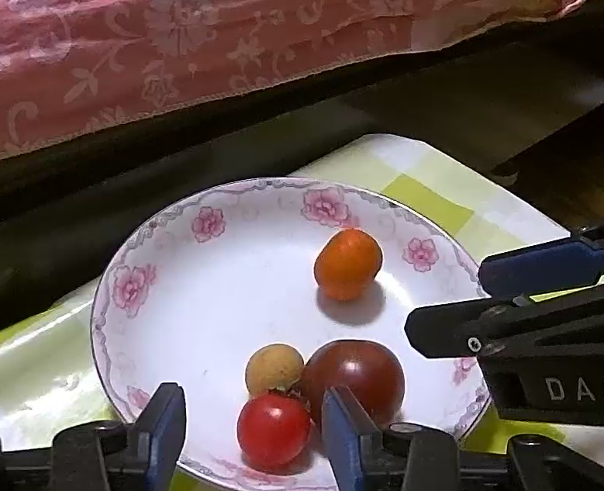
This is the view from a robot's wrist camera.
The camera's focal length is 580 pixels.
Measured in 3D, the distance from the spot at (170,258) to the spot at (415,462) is 207 millimetres.
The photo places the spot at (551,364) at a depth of 119 millimetres.
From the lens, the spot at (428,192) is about 363 millimetres away.
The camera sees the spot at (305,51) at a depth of 343 millimetres.
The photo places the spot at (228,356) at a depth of 256 millimetres.
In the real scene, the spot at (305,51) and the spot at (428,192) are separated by 117 millimetres, point to point.
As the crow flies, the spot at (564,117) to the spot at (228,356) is 596 millimetres.
